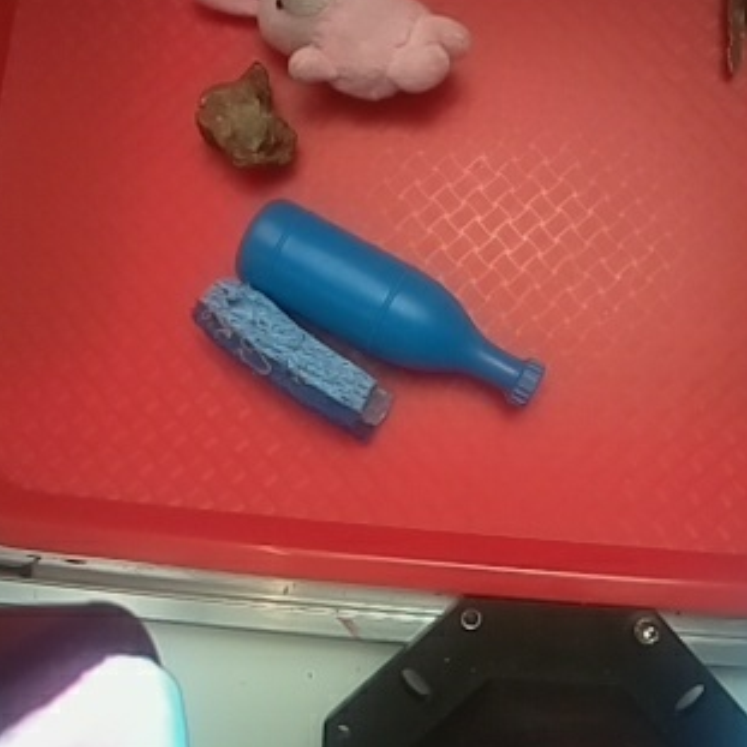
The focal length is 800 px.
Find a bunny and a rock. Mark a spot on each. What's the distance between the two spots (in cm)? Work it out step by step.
Bunny: at (335, 18), depth ≈ 27.1 cm
Rock: at (246, 116), depth ≈ 27.3 cm
Offset across the image ≈ 4.6 cm
Depth offset = 27.3 - 27.1 = 0.2 cm
Distance = √(offset across the image² + depth offset²) = √(4.6² + 0.2²) = 4.6 cm
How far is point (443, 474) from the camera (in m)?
0.28
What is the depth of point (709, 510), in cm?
27.8
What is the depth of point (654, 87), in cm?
29.5
